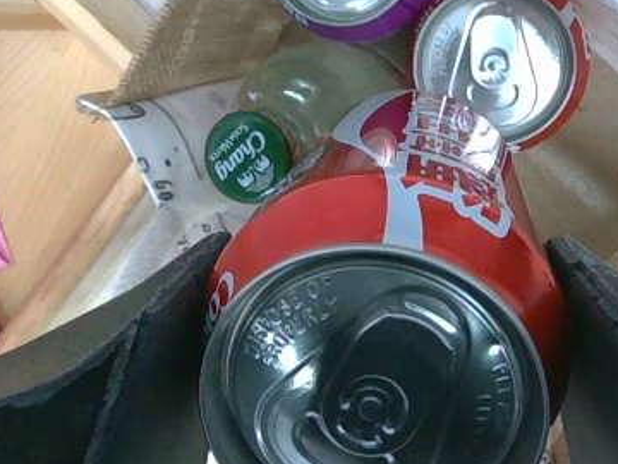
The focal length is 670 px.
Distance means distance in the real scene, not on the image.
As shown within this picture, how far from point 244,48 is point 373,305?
211 mm

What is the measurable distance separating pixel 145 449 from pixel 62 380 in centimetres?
2.5

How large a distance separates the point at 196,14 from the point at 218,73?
55mm

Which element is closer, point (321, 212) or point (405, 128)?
point (321, 212)

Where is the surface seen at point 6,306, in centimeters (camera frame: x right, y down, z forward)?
(-18.8, 4.6, 44.8)

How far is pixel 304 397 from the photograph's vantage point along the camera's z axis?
10.5cm

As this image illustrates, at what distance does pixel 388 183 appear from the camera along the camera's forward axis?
0.349 feet

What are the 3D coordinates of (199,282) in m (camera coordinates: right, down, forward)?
(-0.019, 0.009, 0.124)

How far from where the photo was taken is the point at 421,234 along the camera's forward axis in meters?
0.098

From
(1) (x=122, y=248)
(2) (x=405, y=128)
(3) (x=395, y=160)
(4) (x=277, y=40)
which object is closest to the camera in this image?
(3) (x=395, y=160)

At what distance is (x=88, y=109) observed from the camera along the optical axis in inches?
8.53

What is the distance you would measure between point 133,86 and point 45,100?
0.682 feet

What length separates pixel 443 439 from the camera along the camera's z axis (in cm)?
10.4

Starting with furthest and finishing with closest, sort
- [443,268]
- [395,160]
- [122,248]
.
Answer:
[122,248]
[395,160]
[443,268]

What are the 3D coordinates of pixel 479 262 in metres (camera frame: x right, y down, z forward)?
(0.025, 0.004, 0.099)

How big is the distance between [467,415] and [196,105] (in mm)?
184

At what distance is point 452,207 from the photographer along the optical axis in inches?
4.08

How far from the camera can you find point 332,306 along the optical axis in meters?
0.100

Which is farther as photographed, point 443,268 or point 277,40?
point 277,40

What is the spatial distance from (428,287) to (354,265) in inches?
0.44

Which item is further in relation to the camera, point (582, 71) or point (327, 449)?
point (582, 71)

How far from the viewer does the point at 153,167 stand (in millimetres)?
222

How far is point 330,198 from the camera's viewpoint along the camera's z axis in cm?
10.7
